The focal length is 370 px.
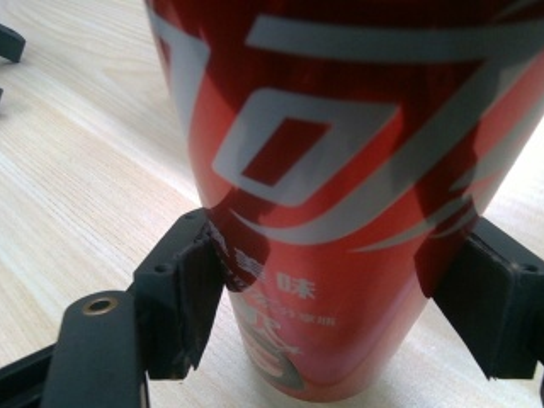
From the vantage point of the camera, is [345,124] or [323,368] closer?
[345,124]

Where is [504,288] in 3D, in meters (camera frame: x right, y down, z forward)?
(0.044, 0.016, 0.067)

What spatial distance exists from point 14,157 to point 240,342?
18.9 centimetres

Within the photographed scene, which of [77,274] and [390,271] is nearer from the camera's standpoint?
[390,271]

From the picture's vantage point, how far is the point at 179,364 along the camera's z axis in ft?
0.24

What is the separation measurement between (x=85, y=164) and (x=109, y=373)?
0.656 feet

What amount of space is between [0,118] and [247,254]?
0.28 m

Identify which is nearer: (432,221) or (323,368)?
(432,221)

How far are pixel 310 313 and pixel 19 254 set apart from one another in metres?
0.17

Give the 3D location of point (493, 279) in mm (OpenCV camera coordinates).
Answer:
(44, 15, 70)

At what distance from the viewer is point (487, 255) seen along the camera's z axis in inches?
2.83

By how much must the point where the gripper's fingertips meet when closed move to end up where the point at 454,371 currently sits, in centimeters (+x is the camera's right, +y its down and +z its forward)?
(5.3, 5.4, 2.1)

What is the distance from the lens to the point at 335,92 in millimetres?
38

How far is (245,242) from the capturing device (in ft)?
0.20

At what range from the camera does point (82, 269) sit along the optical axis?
17.4 cm

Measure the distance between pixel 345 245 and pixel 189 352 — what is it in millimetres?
42

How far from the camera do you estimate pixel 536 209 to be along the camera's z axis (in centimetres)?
17.9

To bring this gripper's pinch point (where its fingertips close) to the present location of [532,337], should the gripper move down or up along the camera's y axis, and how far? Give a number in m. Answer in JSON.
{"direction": "down", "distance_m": 0.017}

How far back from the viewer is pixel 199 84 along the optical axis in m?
0.04

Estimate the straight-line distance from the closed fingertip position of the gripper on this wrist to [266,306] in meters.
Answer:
0.04

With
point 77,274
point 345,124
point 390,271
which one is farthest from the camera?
point 77,274

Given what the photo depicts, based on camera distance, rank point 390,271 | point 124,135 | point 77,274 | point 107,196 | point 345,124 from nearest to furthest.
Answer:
point 345,124
point 390,271
point 77,274
point 107,196
point 124,135

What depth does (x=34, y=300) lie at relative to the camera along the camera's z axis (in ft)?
0.54

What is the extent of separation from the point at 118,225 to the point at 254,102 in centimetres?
16.8

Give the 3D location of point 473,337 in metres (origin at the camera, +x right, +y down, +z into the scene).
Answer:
(0.043, 0.029, 0.076)

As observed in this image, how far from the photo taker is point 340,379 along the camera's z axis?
0.303 feet

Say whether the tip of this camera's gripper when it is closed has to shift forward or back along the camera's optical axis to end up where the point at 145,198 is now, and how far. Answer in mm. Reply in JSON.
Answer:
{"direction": "forward", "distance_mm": 90}
